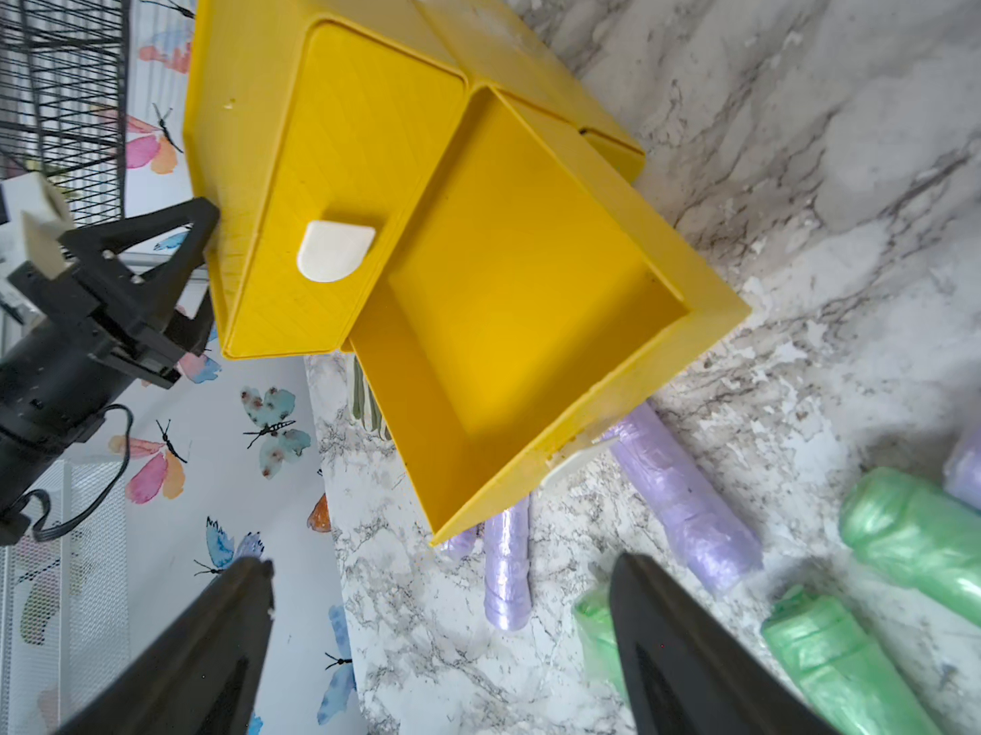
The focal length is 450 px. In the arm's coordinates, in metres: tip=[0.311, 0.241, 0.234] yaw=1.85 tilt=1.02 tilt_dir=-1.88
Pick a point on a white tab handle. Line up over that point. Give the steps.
White tab handle: pixel (337, 249)
Where the gripper would land: (795, 445)
Gap right in the picture ≈ -0.131 m
Gap up in the picture ≈ 0.092 m
Picture right, in the arm's axes = (cos(yaw), sin(yaw)) = (cos(1.85), sin(1.85)) = (-0.276, 0.961)
Picture up, in the arm's axes = (-sin(yaw), cos(yaw)) = (-0.961, -0.276)
Move = gap right · picture right + gap up · picture up = -0.131 · (-0.276, 0.961) + 0.092 · (-0.961, -0.276) = (-0.052, -0.151) m
New position = tip + move = (0.311, 0.241) + (-0.052, -0.151) = (0.259, 0.090) m
Length of the move = √((-0.052)² + (-0.151)²) = 0.160 m
Lined up to begin with (within 0.02 m)? 0.160 ≥ 0.02, so no
